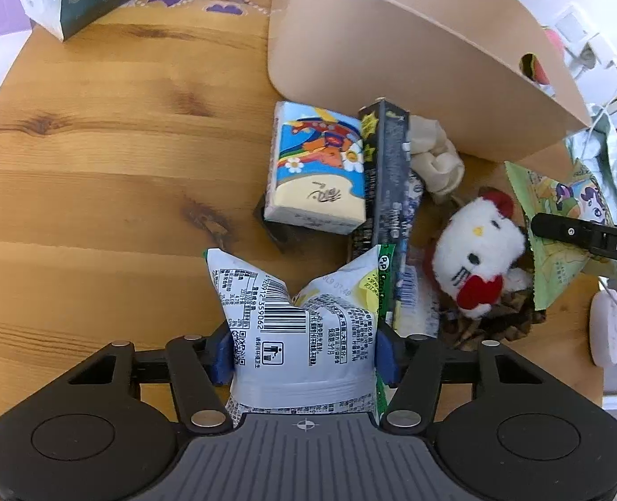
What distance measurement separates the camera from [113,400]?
62mm

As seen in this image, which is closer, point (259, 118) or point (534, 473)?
point (534, 473)

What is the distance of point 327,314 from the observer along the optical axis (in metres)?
0.118

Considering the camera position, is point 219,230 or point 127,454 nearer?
point 127,454

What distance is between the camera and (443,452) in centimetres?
5.0

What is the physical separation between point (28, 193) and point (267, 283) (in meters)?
0.158

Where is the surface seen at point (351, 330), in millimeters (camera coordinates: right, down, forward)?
(16, 29, 118)

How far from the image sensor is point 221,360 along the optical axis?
0.333 feet

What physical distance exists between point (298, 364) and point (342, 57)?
0.536 feet

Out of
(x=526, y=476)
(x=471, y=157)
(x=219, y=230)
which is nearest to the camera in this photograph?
(x=526, y=476)

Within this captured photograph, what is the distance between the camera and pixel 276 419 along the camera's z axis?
0.063 m

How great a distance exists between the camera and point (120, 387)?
0.069 metres

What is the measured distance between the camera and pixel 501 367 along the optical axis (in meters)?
0.083

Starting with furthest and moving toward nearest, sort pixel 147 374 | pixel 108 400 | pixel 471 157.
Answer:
pixel 471 157, pixel 147 374, pixel 108 400

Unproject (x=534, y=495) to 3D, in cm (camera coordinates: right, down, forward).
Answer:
(3.8, 4.1, 3.4)

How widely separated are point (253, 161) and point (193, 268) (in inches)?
3.07

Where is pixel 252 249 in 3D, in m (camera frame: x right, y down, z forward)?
(-0.032, -0.001, 0.186)

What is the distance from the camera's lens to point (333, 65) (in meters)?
0.175

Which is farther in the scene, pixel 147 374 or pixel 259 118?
pixel 259 118

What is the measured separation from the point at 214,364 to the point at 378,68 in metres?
0.179

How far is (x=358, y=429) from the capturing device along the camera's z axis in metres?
0.060

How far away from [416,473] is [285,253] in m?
0.153

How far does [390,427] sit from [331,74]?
0.190m
